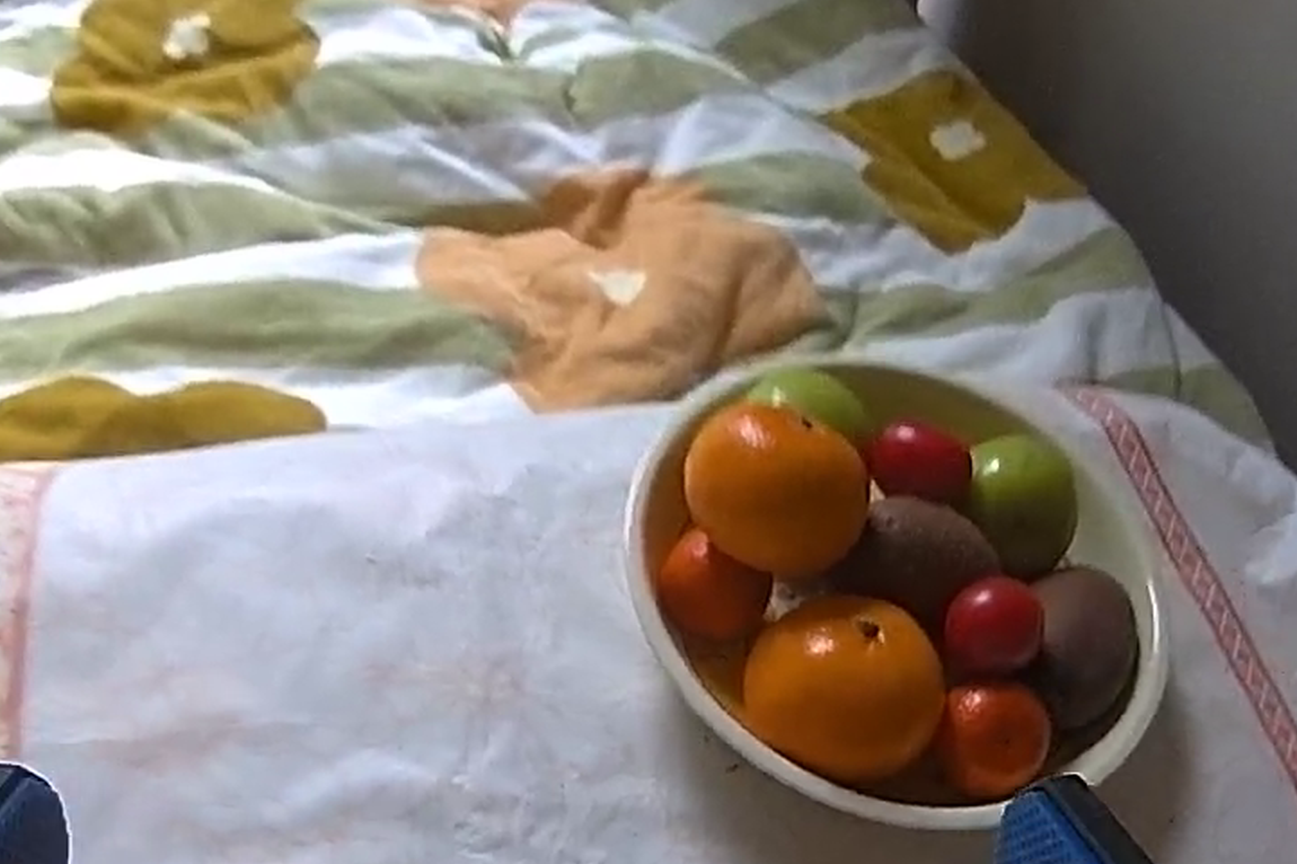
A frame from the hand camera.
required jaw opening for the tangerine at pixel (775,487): 5.8 cm
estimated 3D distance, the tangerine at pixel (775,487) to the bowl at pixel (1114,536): 16.0 cm
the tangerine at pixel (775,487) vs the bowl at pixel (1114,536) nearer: The tangerine
